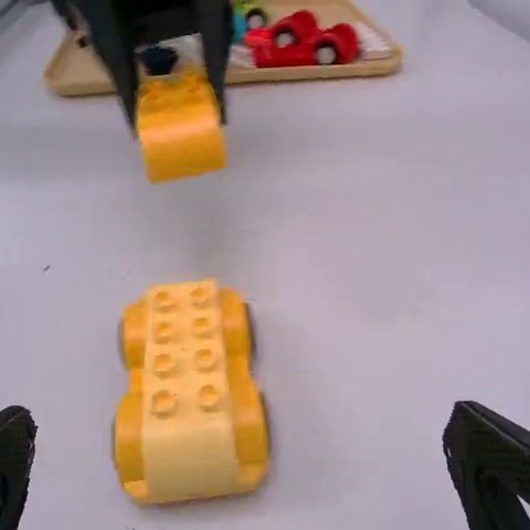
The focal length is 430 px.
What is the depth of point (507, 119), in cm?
38.2
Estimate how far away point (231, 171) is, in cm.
33.2
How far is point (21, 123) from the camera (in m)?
0.40
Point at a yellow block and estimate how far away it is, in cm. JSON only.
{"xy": [178, 122], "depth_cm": 16.6}
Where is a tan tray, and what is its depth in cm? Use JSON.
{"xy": [75, 72], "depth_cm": 47.2}
